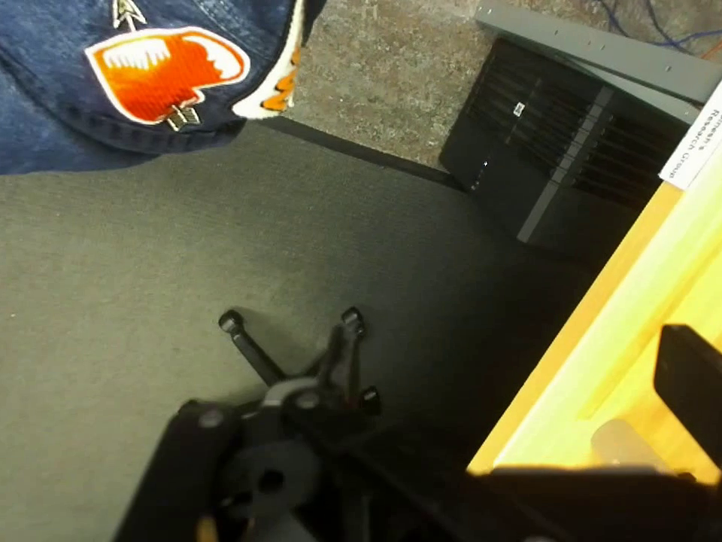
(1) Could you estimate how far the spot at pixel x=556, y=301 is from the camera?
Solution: ~1797 mm
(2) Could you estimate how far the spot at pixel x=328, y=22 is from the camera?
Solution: ~1206 mm
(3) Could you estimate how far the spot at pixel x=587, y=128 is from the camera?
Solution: ~985 mm
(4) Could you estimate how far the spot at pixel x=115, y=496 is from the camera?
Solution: ~1765 mm
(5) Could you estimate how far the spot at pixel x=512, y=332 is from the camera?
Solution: ~1818 mm
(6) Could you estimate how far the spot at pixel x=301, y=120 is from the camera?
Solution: ~1316 mm
